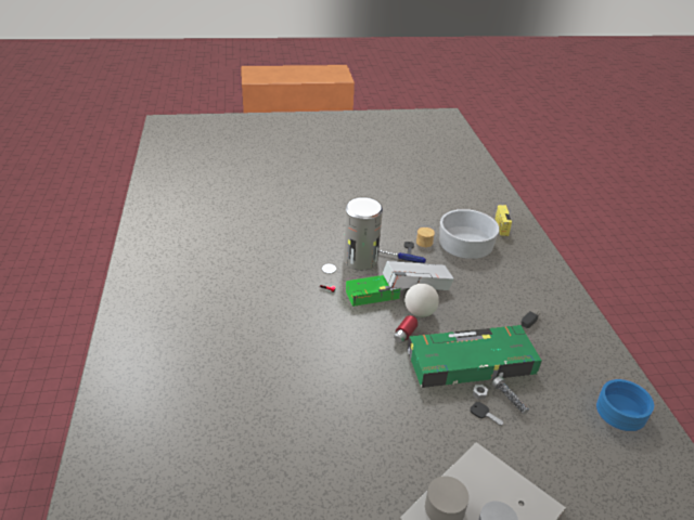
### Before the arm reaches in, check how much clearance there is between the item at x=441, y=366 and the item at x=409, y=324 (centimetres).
1.1 centimeters

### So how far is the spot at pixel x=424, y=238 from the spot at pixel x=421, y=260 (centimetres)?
5.9 centimeters

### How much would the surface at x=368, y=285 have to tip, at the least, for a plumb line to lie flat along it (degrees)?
90°

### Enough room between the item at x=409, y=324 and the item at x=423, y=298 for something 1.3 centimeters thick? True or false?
false

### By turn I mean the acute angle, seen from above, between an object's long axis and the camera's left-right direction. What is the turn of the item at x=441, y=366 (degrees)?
11°

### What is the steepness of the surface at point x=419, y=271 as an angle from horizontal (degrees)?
14°

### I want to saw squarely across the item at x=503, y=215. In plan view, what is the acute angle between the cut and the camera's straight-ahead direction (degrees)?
89°

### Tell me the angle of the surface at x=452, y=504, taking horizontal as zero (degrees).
0°

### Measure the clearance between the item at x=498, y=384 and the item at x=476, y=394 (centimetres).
1.5 centimeters

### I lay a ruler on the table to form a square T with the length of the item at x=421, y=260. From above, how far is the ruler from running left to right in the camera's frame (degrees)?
75°

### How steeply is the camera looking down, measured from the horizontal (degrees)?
37°

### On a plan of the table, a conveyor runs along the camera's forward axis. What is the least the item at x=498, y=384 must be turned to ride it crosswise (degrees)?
62°

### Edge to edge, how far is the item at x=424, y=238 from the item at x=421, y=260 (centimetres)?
4.6 centimeters

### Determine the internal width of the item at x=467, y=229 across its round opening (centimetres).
10.6 centimeters

